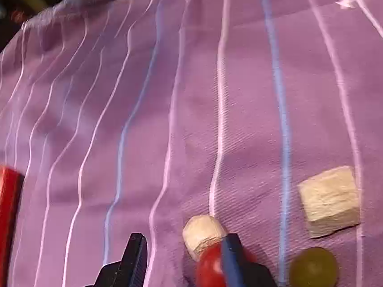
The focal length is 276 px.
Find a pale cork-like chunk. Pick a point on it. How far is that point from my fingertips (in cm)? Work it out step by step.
Where the fingertips would meet: at (183, 245), depth ≈ 12.9 cm
Pale cork-like chunk: at (203, 230), depth ≈ 14.3 cm
Forward = object depth − fingertip depth = 14.3 − 12.9 = 1.4 cm
Right of the fingertips ≈ 1.1 cm
Down from the fingertips ≈ -0.4 cm
Distance = √(forward² + right² + down²) = √(1.4² + 1.1² + (-0.4)²) = 1.8 cm
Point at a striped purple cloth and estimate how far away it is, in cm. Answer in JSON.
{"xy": [104, 112], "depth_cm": 26.2}
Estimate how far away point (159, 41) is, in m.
0.270
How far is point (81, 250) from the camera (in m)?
0.205
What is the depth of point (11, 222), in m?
0.270
